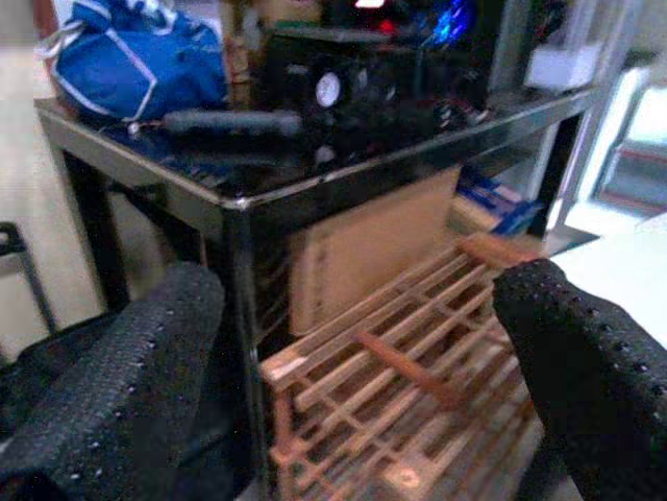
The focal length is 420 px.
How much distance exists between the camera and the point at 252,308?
523mm

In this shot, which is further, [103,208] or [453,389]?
[103,208]

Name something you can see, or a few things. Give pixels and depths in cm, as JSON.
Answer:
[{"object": "cardboard box", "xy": [365, 245], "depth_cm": 67.4}]

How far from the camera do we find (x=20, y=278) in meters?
0.93

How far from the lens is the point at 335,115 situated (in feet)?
2.20

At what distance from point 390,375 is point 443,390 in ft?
0.23

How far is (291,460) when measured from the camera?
24.22 inches

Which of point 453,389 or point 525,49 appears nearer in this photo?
point 453,389

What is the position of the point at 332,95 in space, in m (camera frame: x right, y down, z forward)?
(-0.002, -0.241, 0.663)

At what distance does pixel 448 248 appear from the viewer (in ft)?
2.56

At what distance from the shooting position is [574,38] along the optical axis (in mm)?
937

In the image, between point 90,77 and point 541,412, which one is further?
point 90,77

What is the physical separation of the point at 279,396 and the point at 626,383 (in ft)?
1.74

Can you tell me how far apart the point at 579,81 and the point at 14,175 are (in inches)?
51.84

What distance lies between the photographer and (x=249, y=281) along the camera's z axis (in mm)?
503

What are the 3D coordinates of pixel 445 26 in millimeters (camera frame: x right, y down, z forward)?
(227, -452, 851)

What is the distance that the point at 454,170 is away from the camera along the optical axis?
824 mm

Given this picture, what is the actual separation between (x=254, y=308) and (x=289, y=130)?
0.25 m
